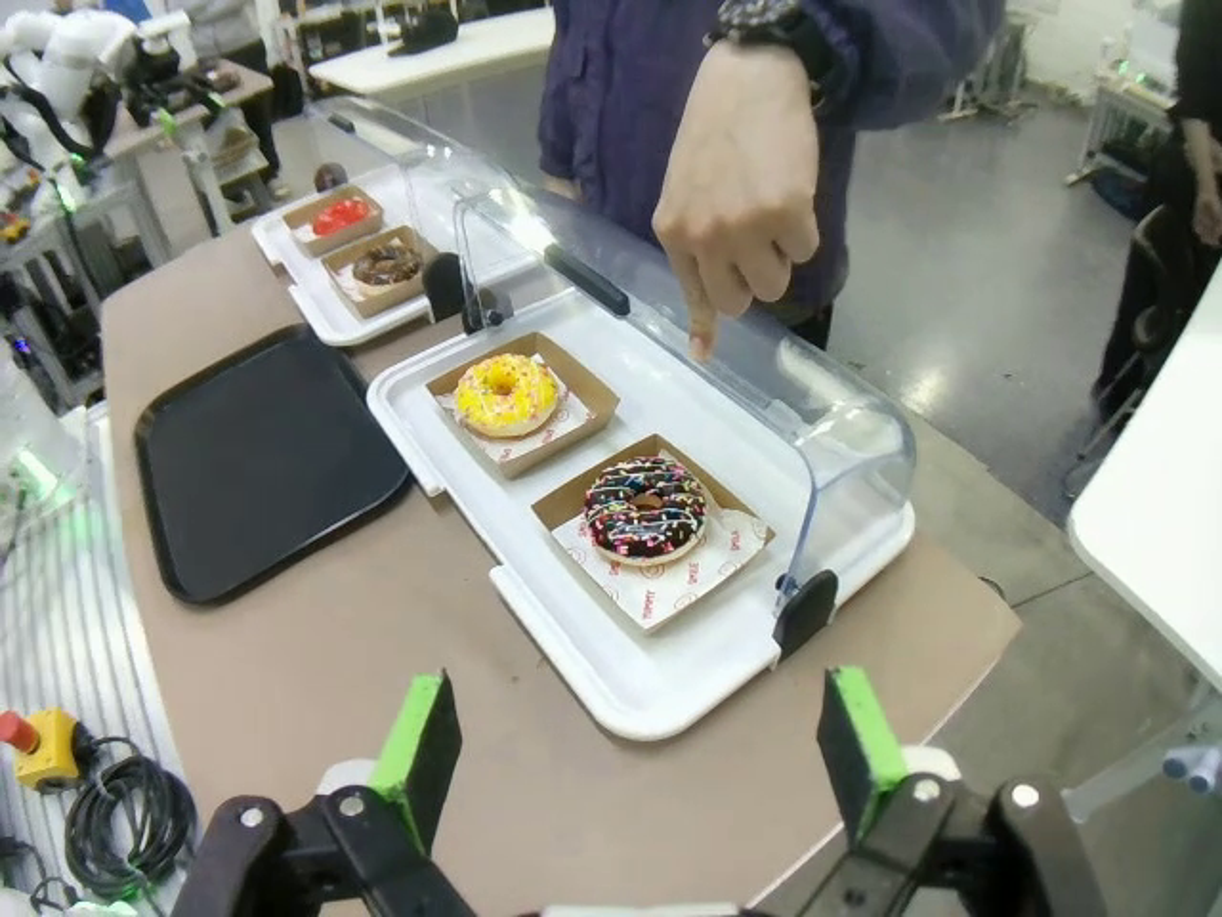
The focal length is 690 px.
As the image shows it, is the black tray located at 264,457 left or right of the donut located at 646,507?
left
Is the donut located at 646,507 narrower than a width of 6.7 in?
yes
